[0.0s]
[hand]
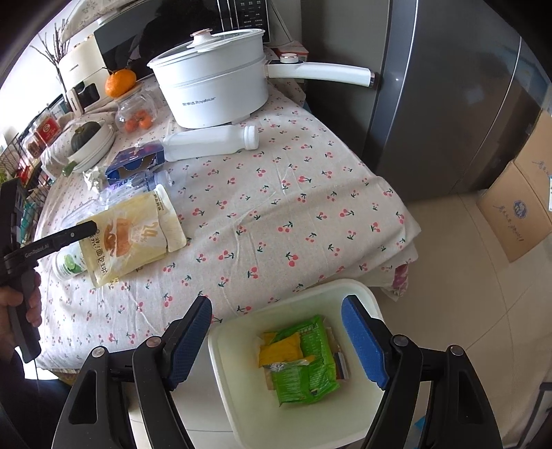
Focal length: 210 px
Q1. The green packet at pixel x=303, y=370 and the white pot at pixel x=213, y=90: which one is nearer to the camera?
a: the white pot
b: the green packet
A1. a: the white pot

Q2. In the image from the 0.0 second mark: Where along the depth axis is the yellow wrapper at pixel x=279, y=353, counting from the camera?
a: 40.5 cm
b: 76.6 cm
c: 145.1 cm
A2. a: 40.5 cm

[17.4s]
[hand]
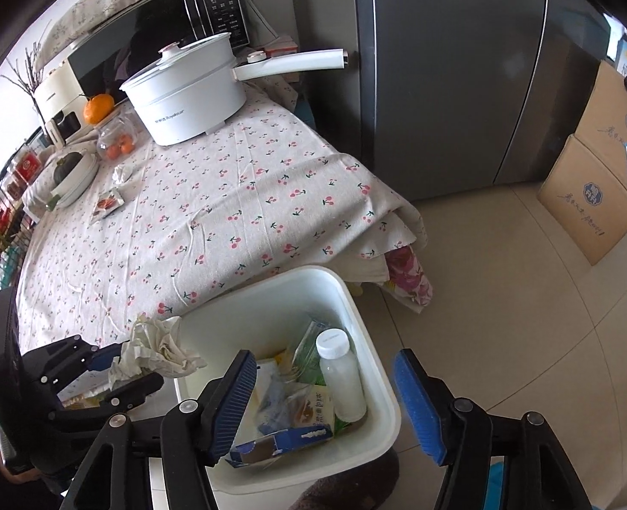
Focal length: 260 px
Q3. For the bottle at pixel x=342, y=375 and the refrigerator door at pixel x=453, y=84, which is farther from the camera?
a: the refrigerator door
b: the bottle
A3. a: the refrigerator door

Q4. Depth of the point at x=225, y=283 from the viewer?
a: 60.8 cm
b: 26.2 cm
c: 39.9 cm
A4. b: 26.2 cm

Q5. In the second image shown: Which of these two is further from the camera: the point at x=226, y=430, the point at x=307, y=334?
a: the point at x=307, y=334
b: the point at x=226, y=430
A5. a: the point at x=307, y=334

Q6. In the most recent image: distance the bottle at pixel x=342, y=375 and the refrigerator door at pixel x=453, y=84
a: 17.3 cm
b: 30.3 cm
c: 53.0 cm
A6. c: 53.0 cm

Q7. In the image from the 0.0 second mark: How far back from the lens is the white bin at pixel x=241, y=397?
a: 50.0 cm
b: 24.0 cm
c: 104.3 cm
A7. b: 24.0 cm

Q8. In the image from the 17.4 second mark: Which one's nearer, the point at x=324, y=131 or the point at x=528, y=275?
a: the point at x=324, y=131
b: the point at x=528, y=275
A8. b: the point at x=528, y=275

